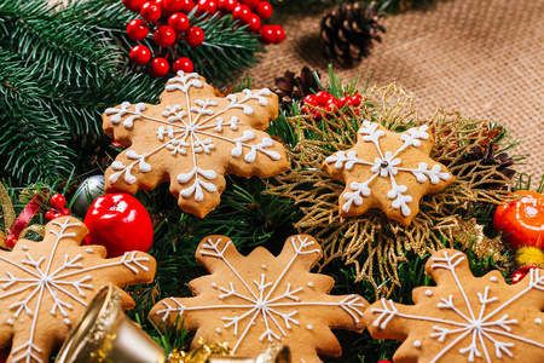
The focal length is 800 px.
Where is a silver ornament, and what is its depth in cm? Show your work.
Location: (87, 195)
Edges: (74, 213), (100, 176)
Apparent span = sqrt((100 - 74)^2 + (213 - 176)^2) = 45 px
Real span ≈ 2.2 cm
Depth = focal length * real span / apparent span = 800 * 2.2 / 45 = 39.1 cm
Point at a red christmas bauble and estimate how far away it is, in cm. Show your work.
Location: (119, 224)
Edges: (87, 211), (152, 238)
Apparent span = sqrt((152 - 87)^2 + (238 - 211)^2) = 70 px
Real span ≈ 3.2 cm
Depth = focal length * real span / apparent span = 800 * 3.2 / 70 = 36.6 cm
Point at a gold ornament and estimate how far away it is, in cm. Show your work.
Location: (375, 224)
Edges: (268, 190), (510, 180)
Apparent span = sqrt((510 - 268)^2 + (190 - 180)^2) = 242 px
Real span ≈ 11.4 cm
Depth = focal length * real span / apparent span = 800 * 11.4 / 242 = 37.7 cm
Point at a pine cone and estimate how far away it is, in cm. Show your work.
Location: (295, 86)
Edges: (278, 96), (318, 73)
Apparent span = sqrt((318 - 278)^2 + (96 - 73)^2) = 46 px
Real span ≈ 2.6 cm
Depth = focal length * real span / apparent span = 800 * 2.6 / 46 = 45.2 cm
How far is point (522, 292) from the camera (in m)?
0.333
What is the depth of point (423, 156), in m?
0.367
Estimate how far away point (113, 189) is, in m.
0.368
